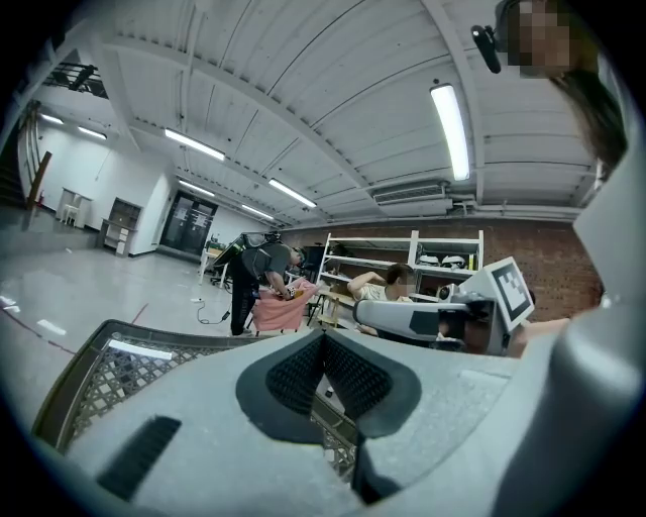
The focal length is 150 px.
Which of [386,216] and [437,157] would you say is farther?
[386,216]

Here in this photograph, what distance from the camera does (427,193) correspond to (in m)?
2.193

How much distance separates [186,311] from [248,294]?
1.141 m

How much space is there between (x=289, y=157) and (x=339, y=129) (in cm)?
119.1

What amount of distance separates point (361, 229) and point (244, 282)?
3.196 m

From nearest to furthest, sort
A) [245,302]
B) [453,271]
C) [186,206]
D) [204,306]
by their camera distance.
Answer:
1. [245,302]
2. [453,271]
3. [204,306]
4. [186,206]

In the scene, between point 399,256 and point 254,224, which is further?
point 254,224

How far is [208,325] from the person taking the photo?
1.525 metres

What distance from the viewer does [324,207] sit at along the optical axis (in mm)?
4382

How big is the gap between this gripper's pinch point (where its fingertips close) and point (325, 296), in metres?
3.098

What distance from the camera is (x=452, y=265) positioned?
1.782m

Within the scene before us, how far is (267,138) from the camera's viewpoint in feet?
7.084

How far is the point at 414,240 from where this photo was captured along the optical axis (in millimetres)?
2251

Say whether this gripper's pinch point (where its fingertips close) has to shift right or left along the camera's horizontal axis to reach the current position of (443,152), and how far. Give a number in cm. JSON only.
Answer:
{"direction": "right", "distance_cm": 167.0}

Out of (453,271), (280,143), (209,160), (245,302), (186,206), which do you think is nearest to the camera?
(245,302)

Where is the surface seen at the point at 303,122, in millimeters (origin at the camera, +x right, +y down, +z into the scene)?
(-272, -1829, 1719)

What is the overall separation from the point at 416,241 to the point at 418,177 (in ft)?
3.545

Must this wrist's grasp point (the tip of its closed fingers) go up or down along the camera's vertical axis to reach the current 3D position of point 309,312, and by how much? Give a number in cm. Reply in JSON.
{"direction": "down", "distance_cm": 124.2}

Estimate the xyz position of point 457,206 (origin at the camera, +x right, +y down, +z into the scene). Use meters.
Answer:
(2.513, -0.886, 2.219)

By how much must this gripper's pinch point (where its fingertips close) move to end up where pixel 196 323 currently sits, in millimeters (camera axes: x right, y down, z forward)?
(-1550, 798, 1332)

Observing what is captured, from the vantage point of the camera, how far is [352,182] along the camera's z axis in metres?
2.614

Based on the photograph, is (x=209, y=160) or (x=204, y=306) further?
(x=209, y=160)

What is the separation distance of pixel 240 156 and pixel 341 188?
233.8cm

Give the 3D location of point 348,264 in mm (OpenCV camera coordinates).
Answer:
(664, 259, 3864)

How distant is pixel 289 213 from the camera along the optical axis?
213.04 inches

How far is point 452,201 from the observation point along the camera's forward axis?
2129 mm

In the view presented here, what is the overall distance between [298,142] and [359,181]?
1284 millimetres
